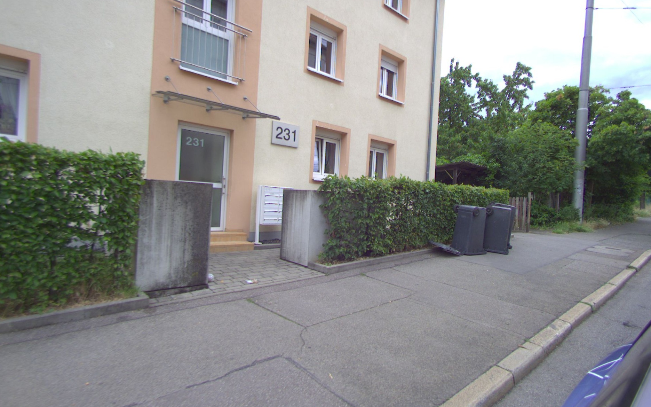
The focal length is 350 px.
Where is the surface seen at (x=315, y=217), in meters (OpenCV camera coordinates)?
(-0.17, 0.23, 5.86)

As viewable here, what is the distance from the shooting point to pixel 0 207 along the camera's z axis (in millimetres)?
2970

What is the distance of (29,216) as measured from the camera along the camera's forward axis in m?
3.12

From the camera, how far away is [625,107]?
1370cm

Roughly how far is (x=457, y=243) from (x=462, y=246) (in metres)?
0.17

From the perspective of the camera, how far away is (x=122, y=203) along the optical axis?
143 inches

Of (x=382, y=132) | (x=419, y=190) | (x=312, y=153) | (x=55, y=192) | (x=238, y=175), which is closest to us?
(x=55, y=192)

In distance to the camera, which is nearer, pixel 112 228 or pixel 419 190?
pixel 112 228

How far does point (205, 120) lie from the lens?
6.88m

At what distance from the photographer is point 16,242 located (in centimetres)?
307

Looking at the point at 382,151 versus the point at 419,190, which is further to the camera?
the point at 382,151

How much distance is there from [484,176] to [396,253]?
429 inches

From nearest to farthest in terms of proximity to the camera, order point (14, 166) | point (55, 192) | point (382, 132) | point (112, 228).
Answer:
point (14, 166)
point (55, 192)
point (112, 228)
point (382, 132)

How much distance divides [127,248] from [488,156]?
15.5 meters

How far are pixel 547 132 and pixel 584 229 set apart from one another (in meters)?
3.93

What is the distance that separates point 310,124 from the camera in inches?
340

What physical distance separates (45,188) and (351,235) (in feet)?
13.7

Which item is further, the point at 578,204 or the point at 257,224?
the point at 578,204

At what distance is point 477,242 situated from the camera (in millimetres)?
7501

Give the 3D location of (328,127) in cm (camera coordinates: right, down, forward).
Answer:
(8, -193, 914)

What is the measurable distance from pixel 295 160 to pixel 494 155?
1089cm

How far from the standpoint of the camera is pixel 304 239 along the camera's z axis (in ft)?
19.4

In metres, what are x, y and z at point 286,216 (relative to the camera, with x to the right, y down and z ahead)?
(-0.71, 0.23, 6.34)
